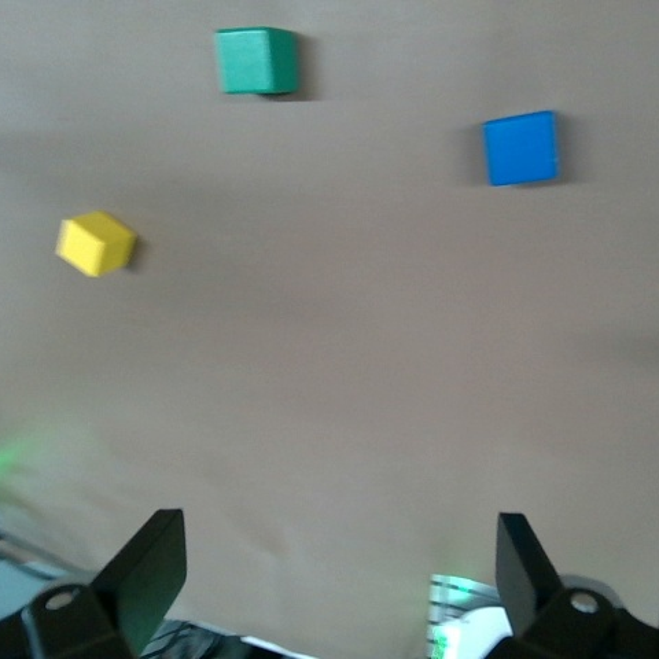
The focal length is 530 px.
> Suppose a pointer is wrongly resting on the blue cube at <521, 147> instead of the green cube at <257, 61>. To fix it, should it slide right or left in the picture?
left
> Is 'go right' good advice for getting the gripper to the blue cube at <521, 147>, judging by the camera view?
yes
